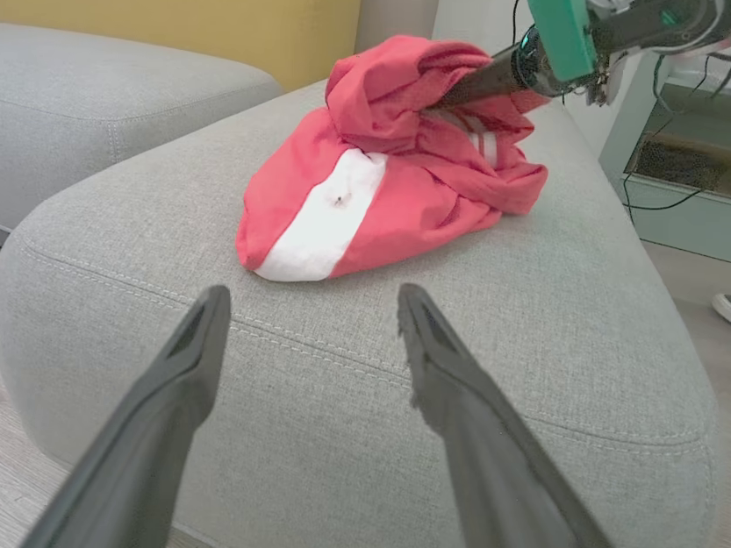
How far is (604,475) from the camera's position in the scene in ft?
0.815

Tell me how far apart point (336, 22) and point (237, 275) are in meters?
0.962

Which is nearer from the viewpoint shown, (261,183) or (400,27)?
(261,183)

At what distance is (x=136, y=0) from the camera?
1015 millimetres

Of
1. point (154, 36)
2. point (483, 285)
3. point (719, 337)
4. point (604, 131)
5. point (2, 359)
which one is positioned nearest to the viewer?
point (483, 285)

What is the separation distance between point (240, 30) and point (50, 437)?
0.960 meters

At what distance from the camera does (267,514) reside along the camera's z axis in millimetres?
302

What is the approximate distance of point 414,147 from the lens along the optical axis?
1.094 feet

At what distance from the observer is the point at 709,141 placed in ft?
3.929

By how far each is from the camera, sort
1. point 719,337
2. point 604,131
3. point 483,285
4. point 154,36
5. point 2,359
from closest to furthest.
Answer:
point 483,285
point 2,359
point 719,337
point 154,36
point 604,131

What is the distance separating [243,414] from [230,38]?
1020mm

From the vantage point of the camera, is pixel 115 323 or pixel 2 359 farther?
pixel 2 359

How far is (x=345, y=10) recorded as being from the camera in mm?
1022

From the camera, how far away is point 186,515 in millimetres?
342

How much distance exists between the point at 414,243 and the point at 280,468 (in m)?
0.170

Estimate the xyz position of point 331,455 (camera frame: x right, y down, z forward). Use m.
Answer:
(-0.021, 0.108, 0.261)

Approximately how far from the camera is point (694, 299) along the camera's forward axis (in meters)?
1.055

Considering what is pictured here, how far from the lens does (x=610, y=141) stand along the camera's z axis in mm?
1288

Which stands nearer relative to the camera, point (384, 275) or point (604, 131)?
point (384, 275)

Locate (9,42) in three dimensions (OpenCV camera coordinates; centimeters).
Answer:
(-74.0, -48.2, 77.7)

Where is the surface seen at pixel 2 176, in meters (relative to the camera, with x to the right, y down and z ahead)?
(-0.587, -0.156, 0.623)

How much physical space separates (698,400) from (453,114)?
0.838ft

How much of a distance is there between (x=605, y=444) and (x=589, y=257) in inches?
6.09
